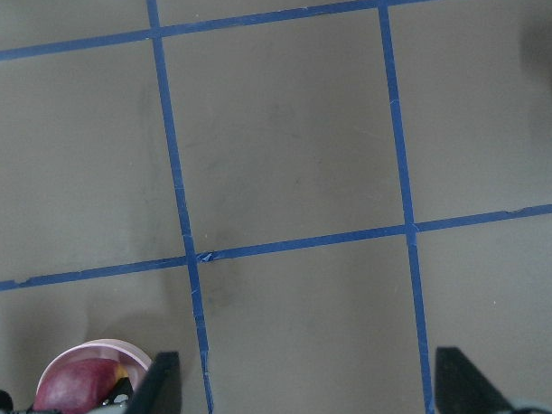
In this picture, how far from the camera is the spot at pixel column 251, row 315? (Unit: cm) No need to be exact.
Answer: 45cm
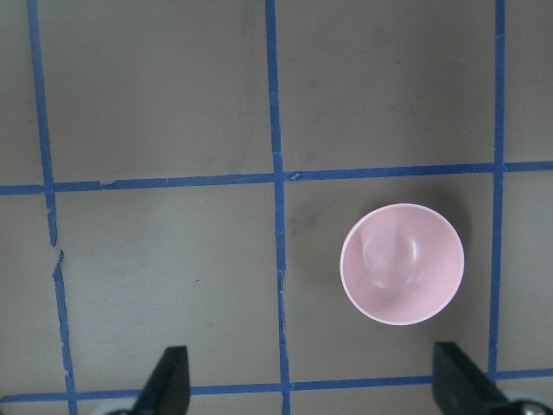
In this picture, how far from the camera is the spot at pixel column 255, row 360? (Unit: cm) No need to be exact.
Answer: 45cm
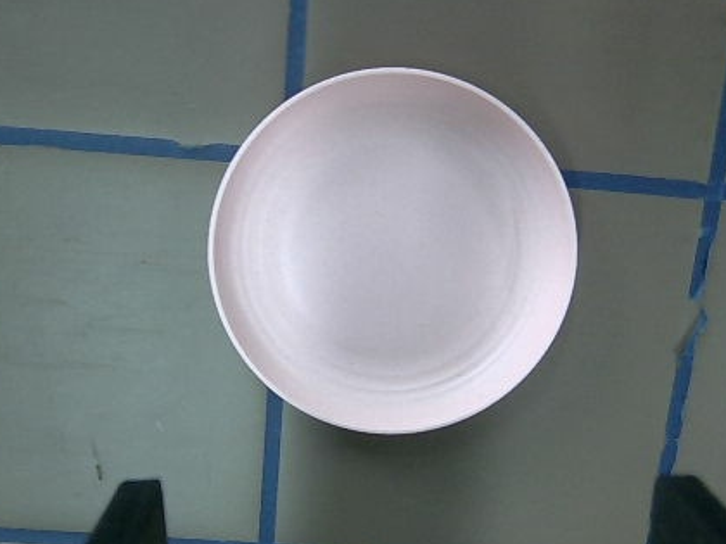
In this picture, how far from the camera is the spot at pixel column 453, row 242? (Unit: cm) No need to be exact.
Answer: 46cm
